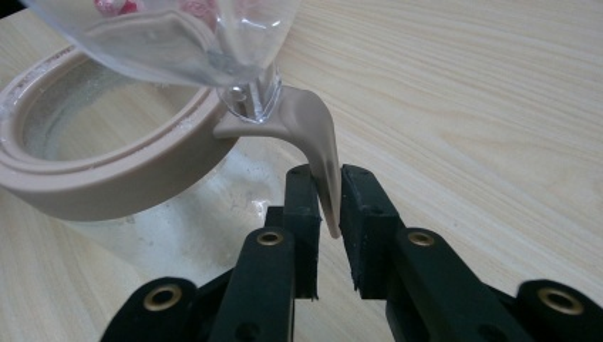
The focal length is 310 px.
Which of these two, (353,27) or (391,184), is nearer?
(391,184)

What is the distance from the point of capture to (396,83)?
21.7 cm

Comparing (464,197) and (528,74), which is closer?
(464,197)

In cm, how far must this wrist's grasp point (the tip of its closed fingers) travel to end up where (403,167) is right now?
7.9

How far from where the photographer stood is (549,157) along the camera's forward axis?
0.545 feet

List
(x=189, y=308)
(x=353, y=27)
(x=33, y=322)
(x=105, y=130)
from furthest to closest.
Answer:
(x=353, y=27) > (x=105, y=130) > (x=33, y=322) > (x=189, y=308)

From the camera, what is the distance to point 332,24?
273 mm

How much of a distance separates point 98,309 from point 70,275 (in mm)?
29

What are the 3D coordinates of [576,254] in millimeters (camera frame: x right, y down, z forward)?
(122, 37, 135)

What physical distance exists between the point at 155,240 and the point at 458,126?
18.6 cm

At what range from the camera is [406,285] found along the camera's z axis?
0.062 meters

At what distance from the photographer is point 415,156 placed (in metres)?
0.177

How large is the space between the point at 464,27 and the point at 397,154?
0.146m

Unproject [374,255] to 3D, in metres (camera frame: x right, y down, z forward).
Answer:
(0.018, 0.021, 0.075)

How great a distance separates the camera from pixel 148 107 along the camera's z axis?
0.236 metres

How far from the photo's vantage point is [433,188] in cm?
16.4

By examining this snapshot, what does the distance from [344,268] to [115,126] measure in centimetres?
19.5

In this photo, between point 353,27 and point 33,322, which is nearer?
point 33,322

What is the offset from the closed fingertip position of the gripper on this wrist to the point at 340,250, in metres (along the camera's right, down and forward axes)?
(0.010, 0.032, 0.037)

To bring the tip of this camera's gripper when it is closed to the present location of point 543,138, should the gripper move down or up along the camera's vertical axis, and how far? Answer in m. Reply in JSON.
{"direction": "up", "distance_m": 0.024}

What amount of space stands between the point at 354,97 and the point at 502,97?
0.093 metres

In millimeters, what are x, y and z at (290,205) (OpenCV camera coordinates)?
(-3, 9, 77)

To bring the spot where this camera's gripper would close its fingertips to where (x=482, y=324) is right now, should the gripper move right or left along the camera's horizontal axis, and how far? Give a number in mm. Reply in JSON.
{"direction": "right", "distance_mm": 19}

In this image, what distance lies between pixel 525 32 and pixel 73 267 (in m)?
0.338

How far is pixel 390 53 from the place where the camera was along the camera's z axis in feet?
0.782

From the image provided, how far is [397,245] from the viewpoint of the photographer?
0.069m

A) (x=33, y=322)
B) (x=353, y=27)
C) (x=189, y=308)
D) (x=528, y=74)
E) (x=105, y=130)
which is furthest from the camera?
(x=353, y=27)
